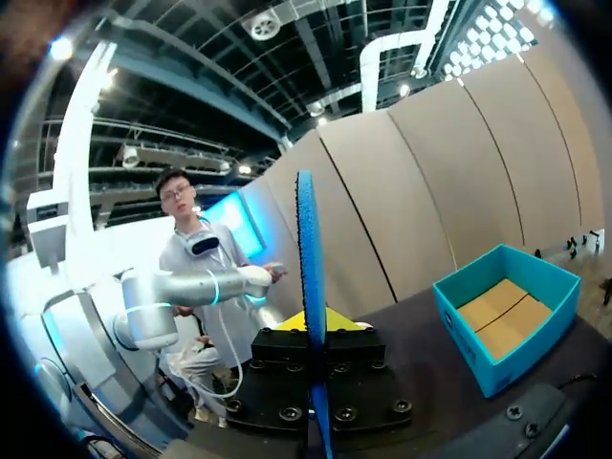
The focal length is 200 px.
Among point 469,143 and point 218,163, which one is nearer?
point 469,143

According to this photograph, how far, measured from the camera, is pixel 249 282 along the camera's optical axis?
0.602 meters

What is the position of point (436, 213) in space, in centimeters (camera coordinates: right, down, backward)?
(102.4, -18.8, -154.2)

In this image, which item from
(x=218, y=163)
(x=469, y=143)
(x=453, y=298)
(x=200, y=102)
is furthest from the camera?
(x=218, y=163)

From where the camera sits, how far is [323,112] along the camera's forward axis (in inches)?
224.30

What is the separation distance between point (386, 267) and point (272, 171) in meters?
1.358

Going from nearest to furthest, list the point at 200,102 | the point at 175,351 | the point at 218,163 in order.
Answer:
1. the point at 175,351
2. the point at 200,102
3. the point at 218,163

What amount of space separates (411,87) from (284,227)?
5654mm

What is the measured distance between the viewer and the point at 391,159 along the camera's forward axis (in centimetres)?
148.7

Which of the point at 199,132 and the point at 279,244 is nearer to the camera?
the point at 279,244

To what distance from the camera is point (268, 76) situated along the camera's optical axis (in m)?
3.850

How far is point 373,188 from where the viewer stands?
1.478 m

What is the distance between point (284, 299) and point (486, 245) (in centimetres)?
207.6

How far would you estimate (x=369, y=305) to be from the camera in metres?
1.693

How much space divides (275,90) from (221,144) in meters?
2.342

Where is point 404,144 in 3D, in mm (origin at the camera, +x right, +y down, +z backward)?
(738, -777, -1500)

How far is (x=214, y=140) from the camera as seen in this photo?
4.964m

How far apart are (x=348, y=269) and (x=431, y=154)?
123.0 cm

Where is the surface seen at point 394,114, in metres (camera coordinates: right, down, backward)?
(0.666, -1.070, -1.462)

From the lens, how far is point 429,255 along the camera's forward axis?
1.548 metres

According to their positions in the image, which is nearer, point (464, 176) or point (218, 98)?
point (464, 176)

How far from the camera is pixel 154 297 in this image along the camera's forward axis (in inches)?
12.28

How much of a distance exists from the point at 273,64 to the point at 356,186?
4572 mm
